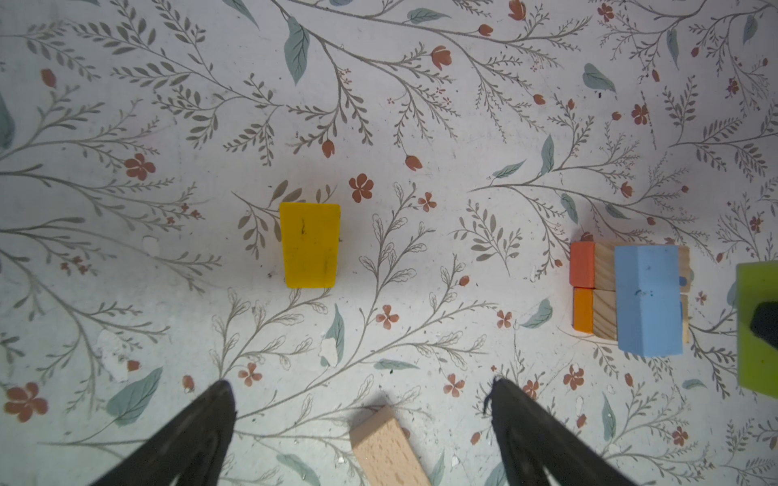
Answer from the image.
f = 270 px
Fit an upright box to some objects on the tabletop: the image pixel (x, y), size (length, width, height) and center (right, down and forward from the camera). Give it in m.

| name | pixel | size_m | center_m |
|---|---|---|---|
| yellow block | [310, 232] | [0.041, 0.029, 0.039] | [-0.043, 0.004, 0.147] |

